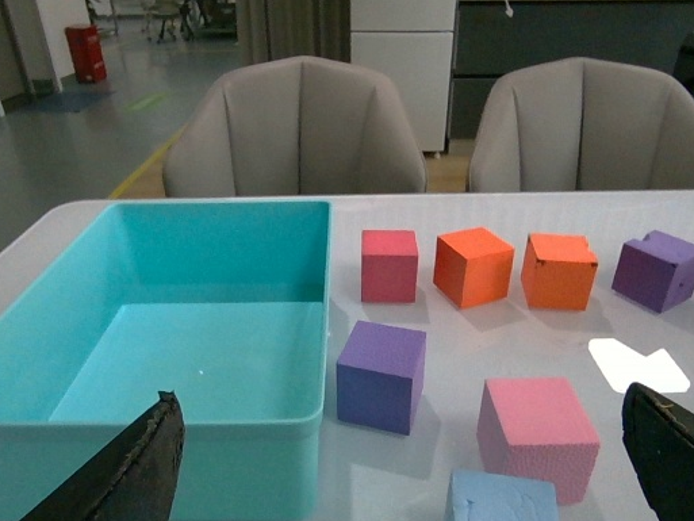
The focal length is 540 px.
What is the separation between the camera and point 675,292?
22.13 inches

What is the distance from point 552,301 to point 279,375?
0.296 m

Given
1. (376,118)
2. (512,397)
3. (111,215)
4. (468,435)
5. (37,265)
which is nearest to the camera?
(512,397)

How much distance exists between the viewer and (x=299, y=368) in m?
0.492

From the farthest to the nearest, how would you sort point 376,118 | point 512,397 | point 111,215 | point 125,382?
point 376,118
point 111,215
point 125,382
point 512,397

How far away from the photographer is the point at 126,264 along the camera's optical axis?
590 millimetres

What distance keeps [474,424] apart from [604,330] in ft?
0.658

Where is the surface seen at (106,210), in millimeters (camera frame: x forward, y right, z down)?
(556, -250, -52)

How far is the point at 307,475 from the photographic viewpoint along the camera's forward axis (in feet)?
1.072

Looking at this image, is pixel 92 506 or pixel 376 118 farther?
pixel 376 118

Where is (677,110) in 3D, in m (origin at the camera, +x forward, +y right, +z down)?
(1.033, 0.626, -0.285)

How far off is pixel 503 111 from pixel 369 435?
31.08 inches

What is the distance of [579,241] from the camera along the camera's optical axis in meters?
0.578

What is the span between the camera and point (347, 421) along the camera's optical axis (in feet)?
1.414

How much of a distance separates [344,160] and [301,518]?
0.774 metres

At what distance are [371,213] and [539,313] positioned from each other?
324mm

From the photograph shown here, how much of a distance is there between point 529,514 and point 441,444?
12.8 centimetres

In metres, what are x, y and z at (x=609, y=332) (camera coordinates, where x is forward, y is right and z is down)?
(0.541, 0.263, 0.072)

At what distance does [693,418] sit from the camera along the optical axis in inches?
3.40

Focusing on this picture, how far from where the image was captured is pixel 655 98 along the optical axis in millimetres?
1050

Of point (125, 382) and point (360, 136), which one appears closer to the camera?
point (125, 382)

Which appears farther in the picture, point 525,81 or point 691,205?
point 525,81

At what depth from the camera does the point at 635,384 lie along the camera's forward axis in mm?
99
